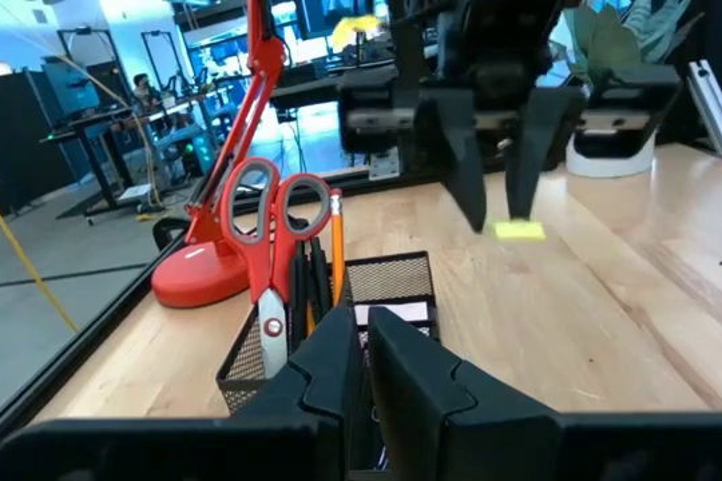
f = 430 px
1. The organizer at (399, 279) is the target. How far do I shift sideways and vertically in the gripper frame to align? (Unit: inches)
Right by 2.4 inches; down by 4.0 inches
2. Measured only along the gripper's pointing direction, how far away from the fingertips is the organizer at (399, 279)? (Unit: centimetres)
Approx. 24.7 centimetres
